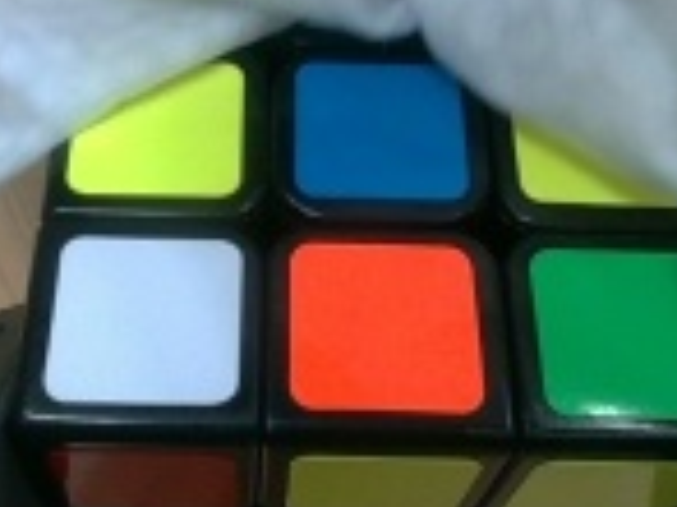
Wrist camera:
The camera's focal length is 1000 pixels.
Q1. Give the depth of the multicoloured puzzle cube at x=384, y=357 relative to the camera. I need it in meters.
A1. 0.074 meters

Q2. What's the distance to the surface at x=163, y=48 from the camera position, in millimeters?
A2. 83 millimeters

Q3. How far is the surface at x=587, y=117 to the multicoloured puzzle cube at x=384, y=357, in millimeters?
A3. 25 millimeters

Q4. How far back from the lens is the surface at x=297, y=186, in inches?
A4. 3.2 inches

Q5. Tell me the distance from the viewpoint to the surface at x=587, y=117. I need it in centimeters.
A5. 8.1 centimeters

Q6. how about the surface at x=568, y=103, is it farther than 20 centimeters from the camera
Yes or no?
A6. no

